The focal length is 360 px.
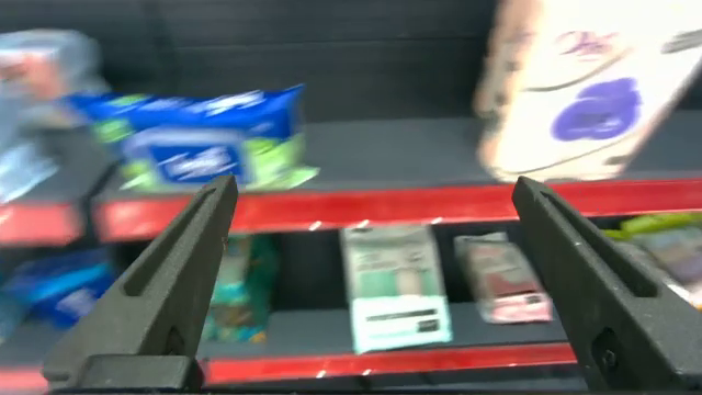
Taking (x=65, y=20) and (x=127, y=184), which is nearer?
(x=127, y=184)

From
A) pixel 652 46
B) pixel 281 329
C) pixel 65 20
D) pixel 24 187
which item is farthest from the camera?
pixel 281 329

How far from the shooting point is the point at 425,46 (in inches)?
22.59

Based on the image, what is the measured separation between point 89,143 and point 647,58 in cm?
59.3

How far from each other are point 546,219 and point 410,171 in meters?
0.304

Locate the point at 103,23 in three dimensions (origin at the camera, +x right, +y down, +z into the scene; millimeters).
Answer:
(-375, -270, 535)

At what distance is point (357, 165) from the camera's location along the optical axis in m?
0.420

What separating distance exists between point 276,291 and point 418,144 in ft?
1.487

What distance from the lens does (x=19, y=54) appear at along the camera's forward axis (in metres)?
0.403

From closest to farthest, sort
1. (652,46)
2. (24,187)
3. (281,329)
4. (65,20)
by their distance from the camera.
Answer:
(652,46)
(24,187)
(65,20)
(281,329)

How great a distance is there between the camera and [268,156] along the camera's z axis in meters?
0.345

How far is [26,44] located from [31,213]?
0.654 feet

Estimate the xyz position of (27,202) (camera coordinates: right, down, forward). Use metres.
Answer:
(-0.335, -0.002, 0.368)

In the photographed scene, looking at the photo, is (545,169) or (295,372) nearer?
(545,169)

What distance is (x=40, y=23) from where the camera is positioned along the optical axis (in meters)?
0.530

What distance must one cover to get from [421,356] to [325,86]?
19.58 inches

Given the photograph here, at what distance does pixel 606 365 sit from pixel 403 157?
360 mm

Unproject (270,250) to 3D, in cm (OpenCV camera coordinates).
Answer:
(-16.5, 9.2, 71.2)

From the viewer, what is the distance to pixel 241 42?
1.835 ft

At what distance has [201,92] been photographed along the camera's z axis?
0.560 m

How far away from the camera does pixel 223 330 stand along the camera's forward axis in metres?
0.638

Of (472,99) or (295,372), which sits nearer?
(472,99)

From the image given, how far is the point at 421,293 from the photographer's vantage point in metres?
0.677
